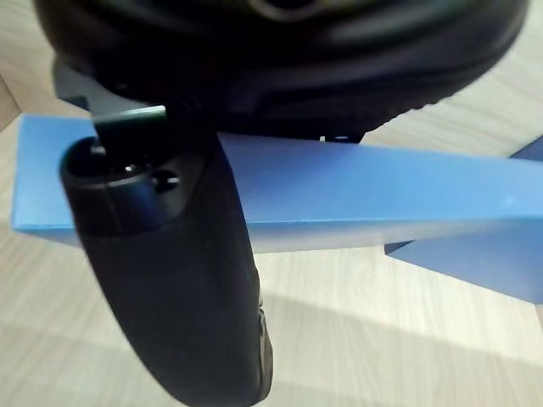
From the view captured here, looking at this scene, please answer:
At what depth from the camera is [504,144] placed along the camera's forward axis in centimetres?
25.9

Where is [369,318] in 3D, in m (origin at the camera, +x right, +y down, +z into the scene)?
(0.108, 0.130, 0.299)

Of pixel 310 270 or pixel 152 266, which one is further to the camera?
pixel 310 270

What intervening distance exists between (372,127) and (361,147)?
0.017 m

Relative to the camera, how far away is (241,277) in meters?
0.067

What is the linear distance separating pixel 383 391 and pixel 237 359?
279 mm

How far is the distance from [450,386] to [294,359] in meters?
0.195

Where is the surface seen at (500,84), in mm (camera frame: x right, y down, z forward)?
(190, -105, 215)

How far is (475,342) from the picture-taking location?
0.331 metres

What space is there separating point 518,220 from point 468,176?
0.032 m

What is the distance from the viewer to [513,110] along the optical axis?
0.231 metres

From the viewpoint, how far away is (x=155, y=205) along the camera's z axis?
4.8cm

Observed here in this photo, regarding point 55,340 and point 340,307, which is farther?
point 340,307

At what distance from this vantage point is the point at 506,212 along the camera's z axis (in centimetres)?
10.5

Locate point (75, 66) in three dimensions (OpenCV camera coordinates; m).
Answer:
(-0.036, -0.025, 0.046)

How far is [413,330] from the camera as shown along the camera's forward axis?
309 mm

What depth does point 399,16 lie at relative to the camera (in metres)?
0.036

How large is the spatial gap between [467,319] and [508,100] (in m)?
0.279

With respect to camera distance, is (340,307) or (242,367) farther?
(340,307)

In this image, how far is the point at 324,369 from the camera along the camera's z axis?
263 millimetres

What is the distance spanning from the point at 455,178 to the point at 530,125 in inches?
8.91

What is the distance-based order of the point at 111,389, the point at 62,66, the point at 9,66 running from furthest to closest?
the point at 9,66 > the point at 111,389 > the point at 62,66

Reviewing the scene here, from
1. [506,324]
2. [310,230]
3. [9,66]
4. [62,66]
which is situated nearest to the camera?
[62,66]
